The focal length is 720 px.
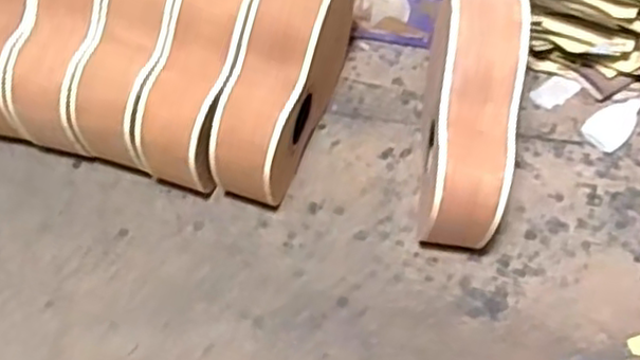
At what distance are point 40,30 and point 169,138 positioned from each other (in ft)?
0.537

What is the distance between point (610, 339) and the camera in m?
0.670

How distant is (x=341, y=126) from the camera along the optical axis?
794 mm

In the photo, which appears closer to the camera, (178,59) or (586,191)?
(178,59)

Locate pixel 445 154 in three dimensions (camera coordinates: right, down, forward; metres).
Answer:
(0.107, -0.022, 0.619)

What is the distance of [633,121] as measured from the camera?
2.606 feet

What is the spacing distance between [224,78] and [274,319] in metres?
0.229

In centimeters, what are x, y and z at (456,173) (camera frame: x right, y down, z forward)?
(11.5, -0.6, 61.4)

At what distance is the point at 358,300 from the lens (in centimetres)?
68.7

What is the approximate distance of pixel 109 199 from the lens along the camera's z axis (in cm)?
73.5

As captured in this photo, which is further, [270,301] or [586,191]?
[586,191]

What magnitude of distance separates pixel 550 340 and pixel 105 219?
45.0cm

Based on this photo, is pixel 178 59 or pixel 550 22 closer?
pixel 178 59

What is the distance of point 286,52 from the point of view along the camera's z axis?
65.6 cm

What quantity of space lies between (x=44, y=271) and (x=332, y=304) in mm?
285

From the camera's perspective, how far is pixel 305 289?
2.268 feet

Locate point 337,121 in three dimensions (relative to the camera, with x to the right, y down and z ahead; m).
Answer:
(0.019, -0.065, 0.798)

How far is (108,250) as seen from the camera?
27.94 inches

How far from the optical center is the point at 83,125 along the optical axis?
66.5cm

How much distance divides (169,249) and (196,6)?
237 mm

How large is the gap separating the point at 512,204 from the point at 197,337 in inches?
13.55
